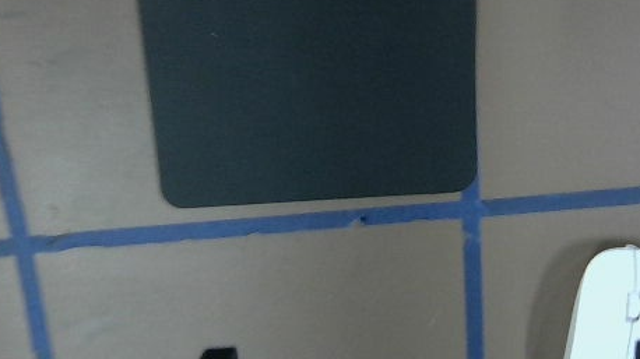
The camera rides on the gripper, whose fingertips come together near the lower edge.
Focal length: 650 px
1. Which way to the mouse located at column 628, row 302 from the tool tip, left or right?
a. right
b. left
a
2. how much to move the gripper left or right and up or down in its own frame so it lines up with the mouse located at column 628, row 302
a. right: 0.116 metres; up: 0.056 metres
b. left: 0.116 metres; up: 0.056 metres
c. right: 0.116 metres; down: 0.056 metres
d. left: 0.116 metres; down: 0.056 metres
c
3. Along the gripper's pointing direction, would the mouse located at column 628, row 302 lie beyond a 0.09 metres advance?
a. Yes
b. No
a
